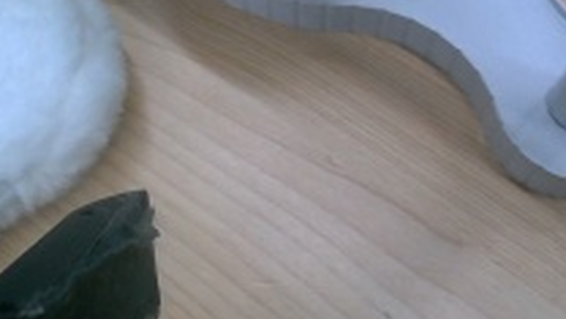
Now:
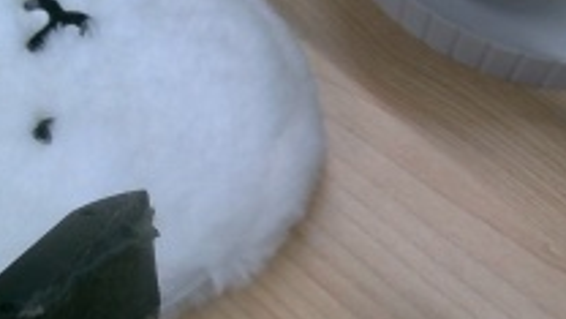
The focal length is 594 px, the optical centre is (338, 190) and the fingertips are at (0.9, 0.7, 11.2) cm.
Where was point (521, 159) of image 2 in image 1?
[307, 89]
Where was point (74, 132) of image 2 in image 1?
out of view
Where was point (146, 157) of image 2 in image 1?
out of view
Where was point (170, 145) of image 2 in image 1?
out of view
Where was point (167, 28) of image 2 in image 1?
out of view
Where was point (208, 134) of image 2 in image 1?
[7, 70]
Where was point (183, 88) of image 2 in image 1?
out of view
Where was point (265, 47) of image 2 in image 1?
[62, 0]
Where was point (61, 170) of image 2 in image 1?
out of view
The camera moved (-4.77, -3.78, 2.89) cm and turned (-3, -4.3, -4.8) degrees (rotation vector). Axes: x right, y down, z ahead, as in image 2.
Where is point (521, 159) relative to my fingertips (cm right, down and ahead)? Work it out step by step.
Same point in image 1: (307, 89)
Lens distortion: small
Corrected for the turn = (307, 89) rotated by (3, 4.3, 4.8) degrees = (361, 56)
Disparity in x = 361 − 521 = -160 px
Pixels from centre = 361 − 338 = 23 px
Depth = (focal length × move right − pixels from centre × move ahead) ÷ disparity = (594 × (-4.77) − 23 × 2.89) ÷ (-160) = (-2833.38 − 66.47) ÷ (-160) = -2899.85 ÷ (-160) = 18.1 cm
Right of the camera = (x − centre x) × depth ÷ focal length = (521 − 338) × 18.1 ÷ 594 = 5.6 cm
Down from the camera = (y − centre y) × depth ÷ focal length = (159 − 190) × 18.1 ÷ 594 = -0.9 cm
Offset = (right, down, depth) − fingertips = (5.6, -0.9, 18.1) − (0.9, 0.7, 11.2) = (4.7, -1.6, 6.9) cm
Is that point where the fingertips would close? no
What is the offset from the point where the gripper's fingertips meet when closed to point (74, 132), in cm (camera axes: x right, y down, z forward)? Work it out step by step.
Same point in image 1: out of view, so can't triangulate
Depth ≈ 15.0 cm
Right of the camera = (x − centre x) × depth ÷ focal length = (74 − 338) × 15.0 ÷ 594 = -6.7 cm
Down from the camera = (y − centre y) × depth ÷ focal length = (132 − 190) × 15.0 ÷ 594 = -1.5 cm
Offset = (right, down, depth) − fingertips = (-6.7, -1.5, 15.0) − (0.9, 0.7, 11.2) = (-7.6, -2.2, 3.8) cm
Is that point where the fingertips would close? no
